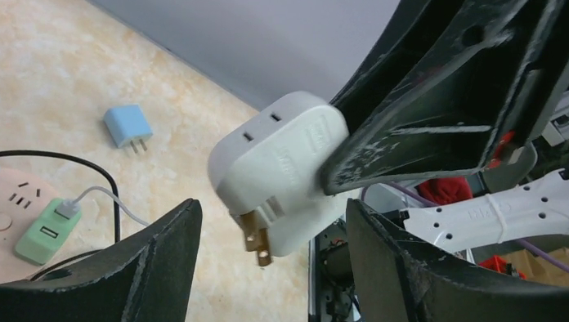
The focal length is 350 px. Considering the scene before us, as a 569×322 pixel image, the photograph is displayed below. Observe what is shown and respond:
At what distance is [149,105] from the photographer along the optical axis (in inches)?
18.89

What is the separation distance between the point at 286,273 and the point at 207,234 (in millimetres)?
133

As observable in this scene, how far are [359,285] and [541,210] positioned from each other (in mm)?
386

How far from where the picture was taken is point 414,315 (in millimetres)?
79

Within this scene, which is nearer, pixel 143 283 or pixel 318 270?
pixel 143 283

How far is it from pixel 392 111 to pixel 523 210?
0.37m

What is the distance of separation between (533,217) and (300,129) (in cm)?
39.8

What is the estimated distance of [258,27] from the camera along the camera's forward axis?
0.59 m

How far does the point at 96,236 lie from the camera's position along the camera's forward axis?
35.2 cm

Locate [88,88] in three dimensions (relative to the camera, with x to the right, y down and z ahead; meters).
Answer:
(-0.243, -0.090, 0.427)

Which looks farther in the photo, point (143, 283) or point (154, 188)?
point (154, 188)

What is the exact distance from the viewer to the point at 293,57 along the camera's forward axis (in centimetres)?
63.5

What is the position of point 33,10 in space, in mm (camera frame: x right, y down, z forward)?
(-315, -189, 427)

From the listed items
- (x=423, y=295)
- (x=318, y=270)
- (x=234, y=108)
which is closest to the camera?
(x=423, y=295)

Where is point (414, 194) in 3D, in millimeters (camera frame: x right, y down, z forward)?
(308, 78, 846)

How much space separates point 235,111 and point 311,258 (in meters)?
0.27

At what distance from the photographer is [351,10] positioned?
22.35 inches

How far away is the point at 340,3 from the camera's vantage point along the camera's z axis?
559mm

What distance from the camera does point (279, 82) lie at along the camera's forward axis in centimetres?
67.8

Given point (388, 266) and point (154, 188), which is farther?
point (154, 188)

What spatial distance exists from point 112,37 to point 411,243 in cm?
52.4

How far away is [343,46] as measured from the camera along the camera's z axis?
24.26 inches

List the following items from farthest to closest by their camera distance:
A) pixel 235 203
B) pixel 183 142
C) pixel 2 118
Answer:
pixel 183 142 > pixel 2 118 > pixel 235 203
